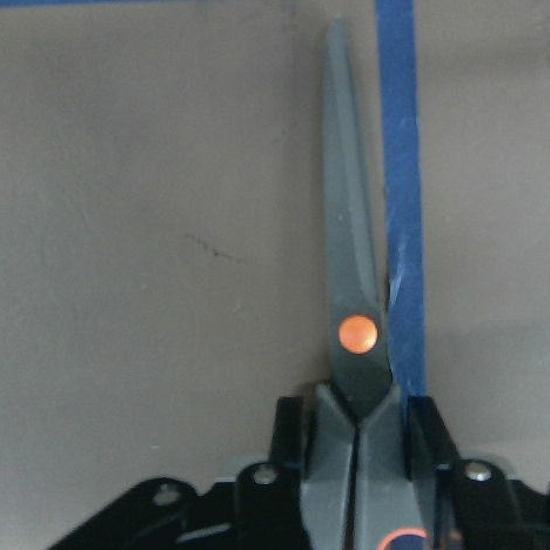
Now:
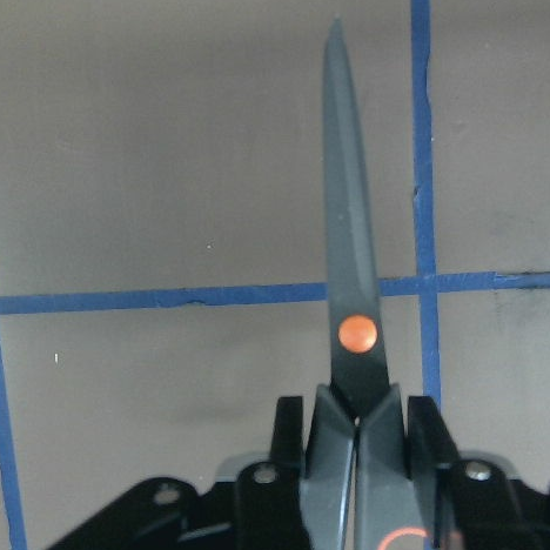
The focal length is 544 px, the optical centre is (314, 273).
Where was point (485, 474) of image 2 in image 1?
on the gripper
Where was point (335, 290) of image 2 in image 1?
moved
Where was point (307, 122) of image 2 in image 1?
out of view
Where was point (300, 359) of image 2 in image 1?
[130, 109]
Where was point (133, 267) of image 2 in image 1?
out of view
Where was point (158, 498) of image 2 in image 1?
on the gripper
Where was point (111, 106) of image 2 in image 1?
out of view
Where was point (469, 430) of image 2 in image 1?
[477, 261]
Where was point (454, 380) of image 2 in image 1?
[447, 157]
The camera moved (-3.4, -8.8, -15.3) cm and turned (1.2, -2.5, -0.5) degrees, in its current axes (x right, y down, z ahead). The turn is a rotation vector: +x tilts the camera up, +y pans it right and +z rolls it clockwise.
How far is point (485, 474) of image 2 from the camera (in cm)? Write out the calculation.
Match in image 1: it moves with the camera, so can't triangulate
Depth by eye ≈ 11.4 cm
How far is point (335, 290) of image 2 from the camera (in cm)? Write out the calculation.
Match in image 1: it moved, so can't triangulate
Depth by eye ≈ 14.4 cm
